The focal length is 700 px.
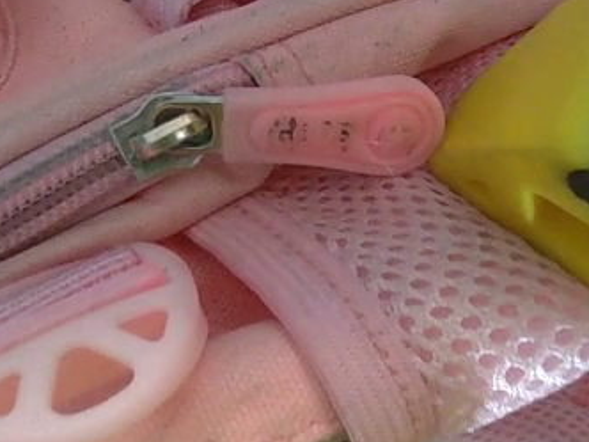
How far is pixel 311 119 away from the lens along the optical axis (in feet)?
0.290

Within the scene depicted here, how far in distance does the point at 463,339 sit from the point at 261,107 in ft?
0.124

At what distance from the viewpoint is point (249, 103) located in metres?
0.089

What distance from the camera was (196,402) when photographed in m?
0.078

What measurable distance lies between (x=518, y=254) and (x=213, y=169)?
1.66 inches

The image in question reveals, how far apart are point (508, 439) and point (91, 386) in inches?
4.65

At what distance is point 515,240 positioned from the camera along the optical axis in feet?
0.275

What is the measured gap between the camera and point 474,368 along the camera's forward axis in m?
0.074

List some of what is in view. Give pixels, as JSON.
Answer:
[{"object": "pink mesh", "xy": [453, 299]}, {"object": "round pink badge", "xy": [45, 352]}]

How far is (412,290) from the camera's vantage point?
0.264 ft

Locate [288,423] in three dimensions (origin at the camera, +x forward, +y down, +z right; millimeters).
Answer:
(76, 22, -1)

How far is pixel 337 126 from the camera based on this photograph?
8.9cm

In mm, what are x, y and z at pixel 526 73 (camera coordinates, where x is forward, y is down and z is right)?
(78, -17, 26)

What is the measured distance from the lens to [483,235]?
3.33 inches
